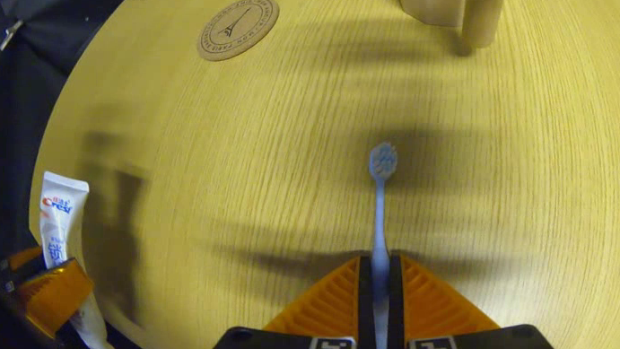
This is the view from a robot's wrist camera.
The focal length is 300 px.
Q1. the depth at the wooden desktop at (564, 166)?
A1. About 12.1cm

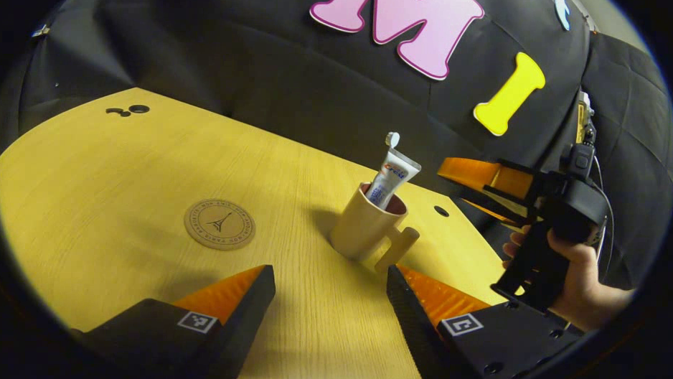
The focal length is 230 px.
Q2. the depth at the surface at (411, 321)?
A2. About 9.5cm

